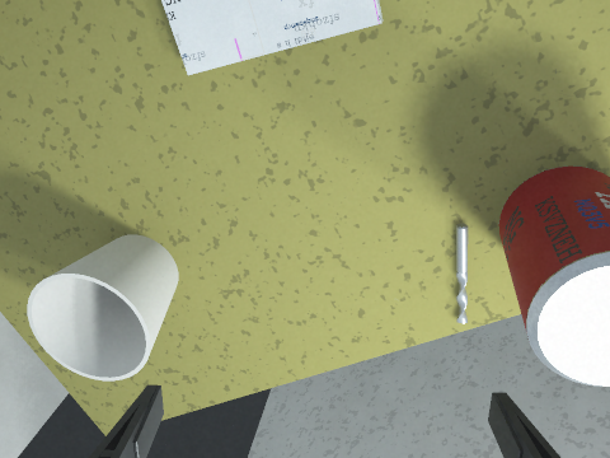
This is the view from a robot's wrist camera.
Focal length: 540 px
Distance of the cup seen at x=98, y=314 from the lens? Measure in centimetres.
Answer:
Depth: 40.0 centimetres.
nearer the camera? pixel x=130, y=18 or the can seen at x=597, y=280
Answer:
I'd say the can seen at x=597, y=280.
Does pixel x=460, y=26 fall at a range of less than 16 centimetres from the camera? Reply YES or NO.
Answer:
NO
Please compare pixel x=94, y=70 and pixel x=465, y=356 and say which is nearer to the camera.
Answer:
Pixel x=94, y=70 sits closer.
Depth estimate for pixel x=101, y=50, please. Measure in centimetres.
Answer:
Its depth is about 34.1 centimetres.
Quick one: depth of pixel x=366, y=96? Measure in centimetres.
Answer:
Roughly 32.3 centimetres from the viewpoint.
